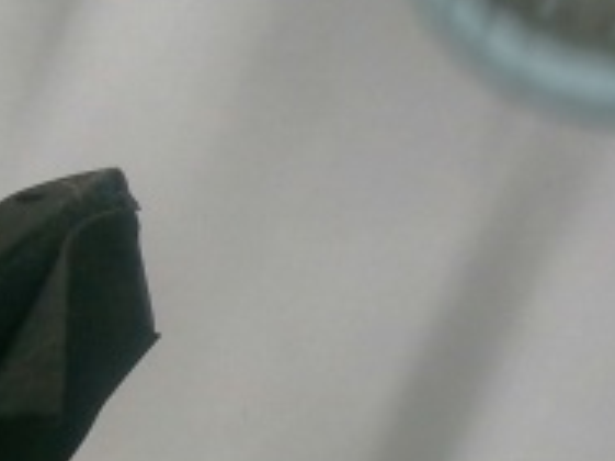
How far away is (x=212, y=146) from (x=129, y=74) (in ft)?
0.090

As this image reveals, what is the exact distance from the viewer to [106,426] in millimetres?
200

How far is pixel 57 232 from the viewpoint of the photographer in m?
0.079

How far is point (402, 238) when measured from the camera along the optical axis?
185mm

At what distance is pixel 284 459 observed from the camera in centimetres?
19.2

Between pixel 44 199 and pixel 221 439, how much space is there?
126 millimetres

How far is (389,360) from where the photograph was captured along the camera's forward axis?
0.186 meters

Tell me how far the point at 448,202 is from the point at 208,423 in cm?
8.5

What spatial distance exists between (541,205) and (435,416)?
0.203ft

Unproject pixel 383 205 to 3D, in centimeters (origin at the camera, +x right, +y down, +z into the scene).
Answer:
(2.0, -0.6, 18.5)

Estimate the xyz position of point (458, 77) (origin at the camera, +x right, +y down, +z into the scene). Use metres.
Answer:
(0.039, -0.039, 0.181)

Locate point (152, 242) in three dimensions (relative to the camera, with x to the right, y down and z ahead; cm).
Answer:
(-3.8, 0.3, 19.6)

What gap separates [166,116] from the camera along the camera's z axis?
194mm

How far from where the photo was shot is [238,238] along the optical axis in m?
0.192

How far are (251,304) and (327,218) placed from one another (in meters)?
0.030

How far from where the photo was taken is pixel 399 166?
0.184 meters

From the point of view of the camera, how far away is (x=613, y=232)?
6.89 inches

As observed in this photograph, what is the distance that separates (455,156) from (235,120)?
57mm
